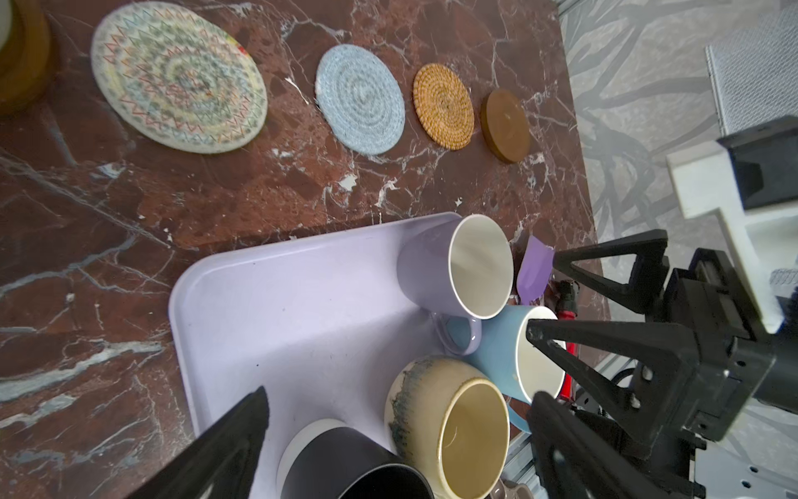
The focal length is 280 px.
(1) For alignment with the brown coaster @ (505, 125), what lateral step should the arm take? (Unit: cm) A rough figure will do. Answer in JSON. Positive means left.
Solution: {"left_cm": -17}
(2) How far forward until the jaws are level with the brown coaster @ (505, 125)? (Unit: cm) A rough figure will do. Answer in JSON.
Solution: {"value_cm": 40}
